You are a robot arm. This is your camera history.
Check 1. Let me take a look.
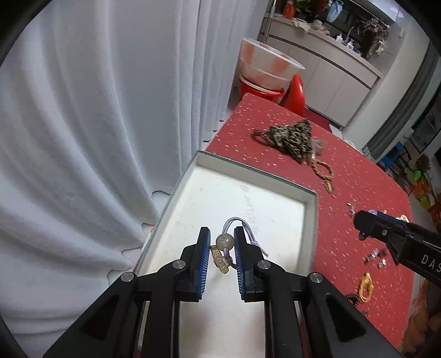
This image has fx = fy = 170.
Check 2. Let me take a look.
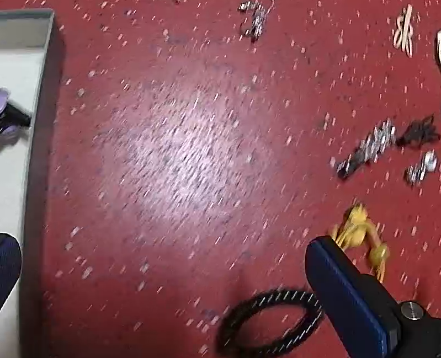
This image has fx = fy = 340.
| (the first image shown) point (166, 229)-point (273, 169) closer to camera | Point (166, 229) |
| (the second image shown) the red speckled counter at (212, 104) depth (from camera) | 202 millimeters |
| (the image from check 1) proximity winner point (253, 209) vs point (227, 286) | Point (227, 286) |
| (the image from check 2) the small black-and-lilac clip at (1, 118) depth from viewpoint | 150 millimeters |
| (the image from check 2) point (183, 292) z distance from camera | 179 millimeters |
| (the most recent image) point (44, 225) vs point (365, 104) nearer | Point (44, 225) |
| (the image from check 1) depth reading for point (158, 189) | 662 millimeters |
